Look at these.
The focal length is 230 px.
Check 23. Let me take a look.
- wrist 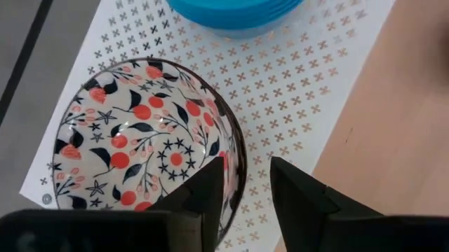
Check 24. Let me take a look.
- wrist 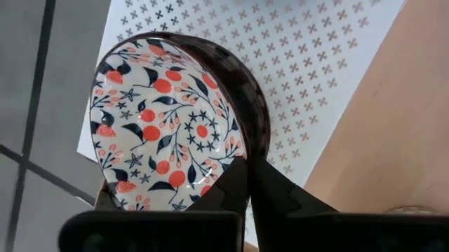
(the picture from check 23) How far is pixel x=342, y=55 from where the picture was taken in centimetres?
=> 17.6 cm
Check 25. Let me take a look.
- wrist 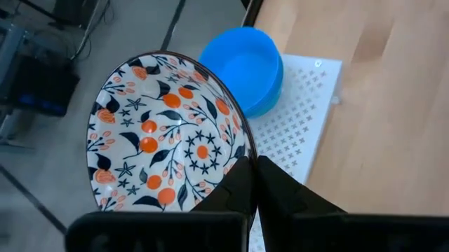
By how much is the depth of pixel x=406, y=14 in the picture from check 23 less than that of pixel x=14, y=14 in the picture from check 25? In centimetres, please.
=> 177.8 cm
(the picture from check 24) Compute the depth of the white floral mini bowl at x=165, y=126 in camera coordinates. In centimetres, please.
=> 17.1 cm
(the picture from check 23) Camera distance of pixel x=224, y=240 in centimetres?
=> 18.3 cm
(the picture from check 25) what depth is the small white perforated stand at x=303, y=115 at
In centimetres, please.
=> 31.2 cm
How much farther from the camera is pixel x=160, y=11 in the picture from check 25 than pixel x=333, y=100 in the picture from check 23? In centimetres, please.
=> 175.1 cm
